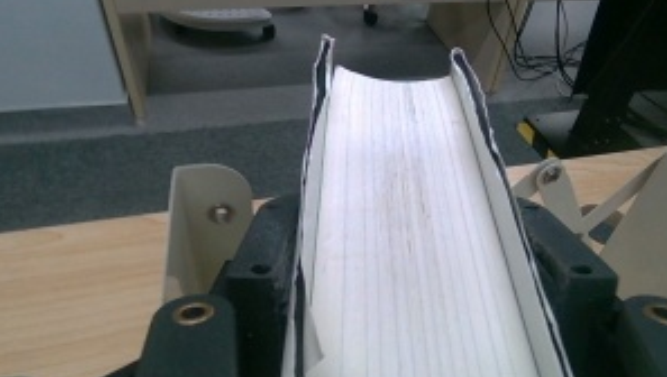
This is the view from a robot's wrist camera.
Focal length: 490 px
The thin book at column 409, row 272 and the surface at column 16, row 295: which of them is farther from the lens?
surface at column 16, row 295
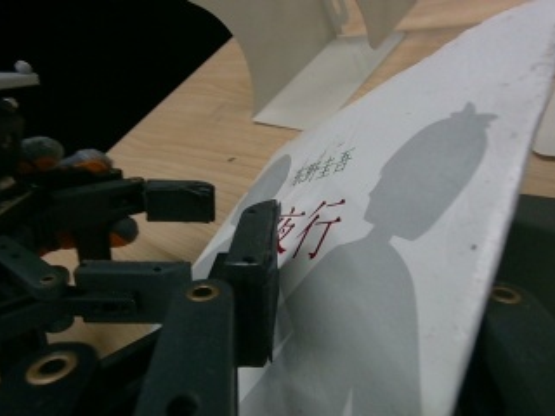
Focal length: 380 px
The surface at column 191, row 162 and the surface at column 365, row 368: which of them is farther from the lens?
surface at column 191, row 162
